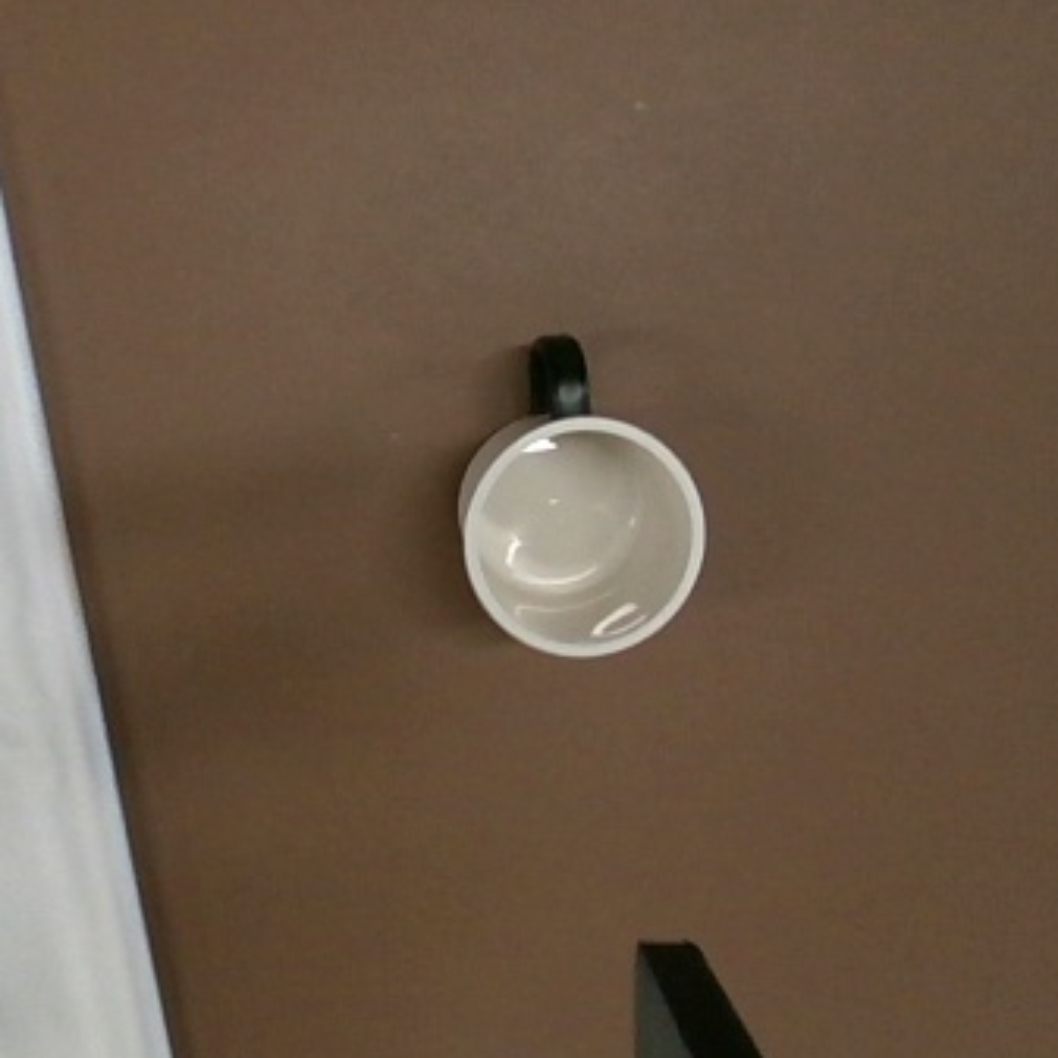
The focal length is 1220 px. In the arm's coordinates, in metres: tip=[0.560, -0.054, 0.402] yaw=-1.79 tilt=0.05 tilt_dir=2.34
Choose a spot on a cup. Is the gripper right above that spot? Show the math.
Cup: at (579, 507)
Going straight down, the gripper lands at: (351, 518)
Gap right in the picture ≈ 0.103 m
Gap up in the picture ≈ 0.005 m
Picture right, in the arm's axes = (cos(yaw), sin(yaw)) = (cos(-1.79), sin(-1.79)) = (-0.217, -0.976)
Picture up, in the arm's axes = (-sin(yaw), cos(yaw)) = (0.976, -0.217)
Move = gap right × picture right + gap up × picture up = 0.103 × (-0.217, -0.976) + 0.005 × (0.976, -0.217) = (-0.017, -0.102) m
Goal = tip + move = (0.560, -0.054) + (-0.017, -0.102) = (0.543, -0.156) m
Distance to move = √((-0.017)² + (-0.102)²) = 0.103 m
Lined up (within 0.02 m)? 0.103 ≥ 0.02, so no
